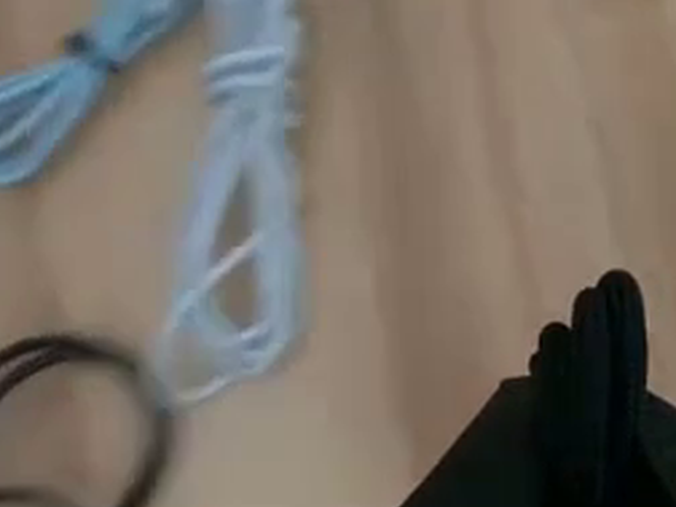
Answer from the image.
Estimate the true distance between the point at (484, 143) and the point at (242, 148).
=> ~83 millimeters
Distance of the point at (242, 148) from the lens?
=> ~304 millimeters
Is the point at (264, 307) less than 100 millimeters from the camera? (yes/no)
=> No
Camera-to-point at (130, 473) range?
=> ~314 millimeters
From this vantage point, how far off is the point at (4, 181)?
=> ~321 millimeters
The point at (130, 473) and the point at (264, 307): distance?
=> ~73 millimeters
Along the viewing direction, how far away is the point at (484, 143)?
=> ~307 millimeters
